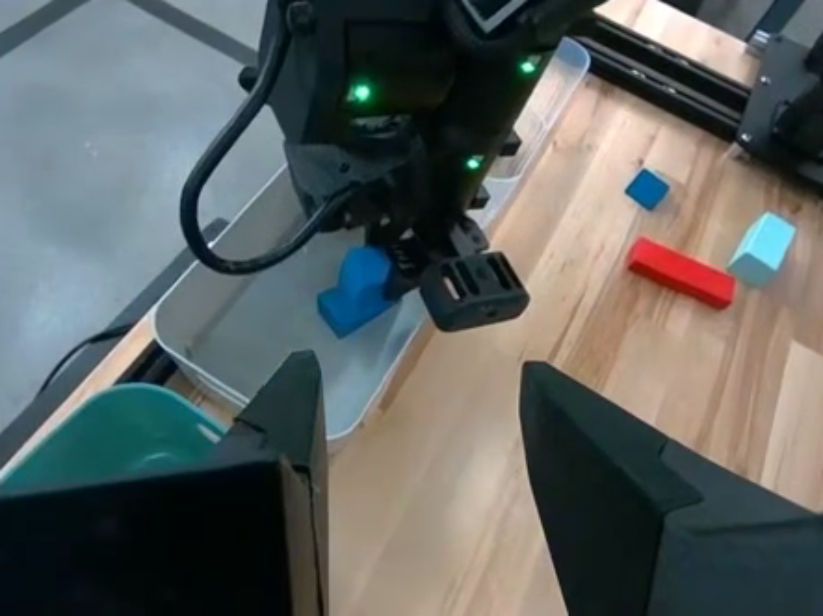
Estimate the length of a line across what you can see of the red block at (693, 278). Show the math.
Physical size: about 9.4 cm
Edge pixels: (630, 251), (732, 295)
Size in the image = sqrt((732 - 630)^2 + (295 - 251)^2) = 111 px
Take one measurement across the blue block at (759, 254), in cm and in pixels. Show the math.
Physical size: about 7.0 cm
Edge pixels: (744, 283), (781, 218)
Size in the image = sqrt((781 - 744)^2 + (283 - 218)^2) = 75 px
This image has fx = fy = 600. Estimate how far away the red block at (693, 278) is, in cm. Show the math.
Distance from the camera = focal length * physical size / size in the image = 600 * 9.4 / 111 = 50.8 cm
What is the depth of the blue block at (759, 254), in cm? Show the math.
Distance from the camera = focal length * physical size / size in the image = 600 * 7.0 / 75 = 56.0 cm
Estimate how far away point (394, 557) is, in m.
0.38
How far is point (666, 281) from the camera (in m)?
0.52
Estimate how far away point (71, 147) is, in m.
1.49
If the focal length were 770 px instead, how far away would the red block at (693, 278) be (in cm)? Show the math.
Distance from the camera = focal length * physical size / size in the image = 770 * 9.4 / 111 = 65.2 cm
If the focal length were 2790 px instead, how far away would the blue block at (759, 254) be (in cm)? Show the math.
Distance from the camera = focal length * physical size / size in the image = 2790 * 7.0 / 75 = 260.4 cm
